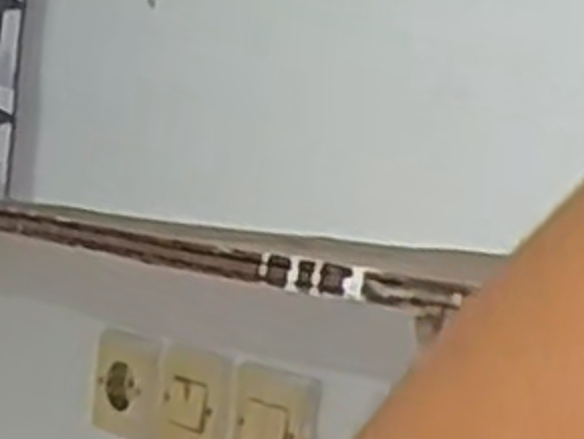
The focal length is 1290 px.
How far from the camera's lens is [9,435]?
136.2 centimetres

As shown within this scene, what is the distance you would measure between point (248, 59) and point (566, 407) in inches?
49.87

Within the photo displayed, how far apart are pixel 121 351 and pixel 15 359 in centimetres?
32.6

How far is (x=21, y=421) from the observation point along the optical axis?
1360 mm

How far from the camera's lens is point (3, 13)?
3.759 ft

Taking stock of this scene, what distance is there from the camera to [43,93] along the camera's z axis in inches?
47.12

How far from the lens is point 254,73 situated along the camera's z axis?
1.40 metres

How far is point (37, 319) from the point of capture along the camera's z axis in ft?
4.45

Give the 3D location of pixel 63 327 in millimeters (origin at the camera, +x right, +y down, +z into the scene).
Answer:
(-246, 116, 1378)

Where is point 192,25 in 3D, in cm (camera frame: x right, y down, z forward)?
(-10.5, -20.5, 135.1)

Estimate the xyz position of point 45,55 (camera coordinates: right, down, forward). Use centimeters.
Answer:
(-23.3, -15.5, 120.2)

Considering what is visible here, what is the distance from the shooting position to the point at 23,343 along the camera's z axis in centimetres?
134.3

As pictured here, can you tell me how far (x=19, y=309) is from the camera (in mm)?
1338

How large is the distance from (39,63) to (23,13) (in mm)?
50

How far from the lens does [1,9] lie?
1.15 meters
